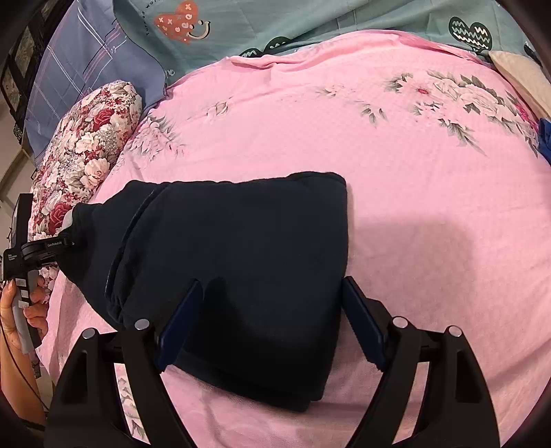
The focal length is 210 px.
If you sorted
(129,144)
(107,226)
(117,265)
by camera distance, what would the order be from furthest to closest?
(129,144) → (107,226) → (117,265)

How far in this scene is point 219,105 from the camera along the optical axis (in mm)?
320

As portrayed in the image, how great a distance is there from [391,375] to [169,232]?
16.0cm

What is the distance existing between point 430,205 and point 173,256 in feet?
0.634

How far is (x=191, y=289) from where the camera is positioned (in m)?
0.098

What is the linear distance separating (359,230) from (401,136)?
117mm

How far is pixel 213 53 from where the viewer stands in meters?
0.427

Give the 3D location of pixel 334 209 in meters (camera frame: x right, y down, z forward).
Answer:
(0.039, -0.010, 0.131)

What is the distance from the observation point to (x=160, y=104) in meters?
0.464

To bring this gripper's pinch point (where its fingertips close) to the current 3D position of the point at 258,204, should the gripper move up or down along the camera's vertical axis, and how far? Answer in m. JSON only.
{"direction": "up", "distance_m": 0.050}

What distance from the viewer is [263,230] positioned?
13.1 centimetres

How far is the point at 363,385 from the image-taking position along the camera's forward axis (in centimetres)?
8.3

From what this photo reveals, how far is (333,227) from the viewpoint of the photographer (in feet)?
0.414

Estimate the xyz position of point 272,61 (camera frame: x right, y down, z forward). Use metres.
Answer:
(-0.002, -0.326, 0.330)

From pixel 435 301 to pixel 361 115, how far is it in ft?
0.653

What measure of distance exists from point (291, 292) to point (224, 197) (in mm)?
83

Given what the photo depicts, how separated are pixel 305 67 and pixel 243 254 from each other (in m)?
0.348

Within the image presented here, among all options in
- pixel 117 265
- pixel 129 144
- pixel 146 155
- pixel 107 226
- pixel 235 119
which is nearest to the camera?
pixel 117 265

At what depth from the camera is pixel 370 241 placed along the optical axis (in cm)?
13.1

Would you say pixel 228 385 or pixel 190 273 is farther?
pixel 190 273

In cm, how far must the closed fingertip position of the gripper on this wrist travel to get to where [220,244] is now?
4.3

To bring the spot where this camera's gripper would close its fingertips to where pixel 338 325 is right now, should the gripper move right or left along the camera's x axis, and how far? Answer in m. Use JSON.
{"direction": "right", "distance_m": 0.035}

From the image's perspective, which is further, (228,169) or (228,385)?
(228,169)

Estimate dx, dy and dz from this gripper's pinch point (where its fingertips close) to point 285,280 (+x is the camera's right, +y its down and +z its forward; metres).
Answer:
(0.006, -0.006, -0.015)

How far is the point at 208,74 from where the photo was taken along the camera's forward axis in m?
0.418

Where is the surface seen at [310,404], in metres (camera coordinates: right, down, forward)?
(0.021, 0.100, 0.086)

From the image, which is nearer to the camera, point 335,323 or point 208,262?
point 335,323
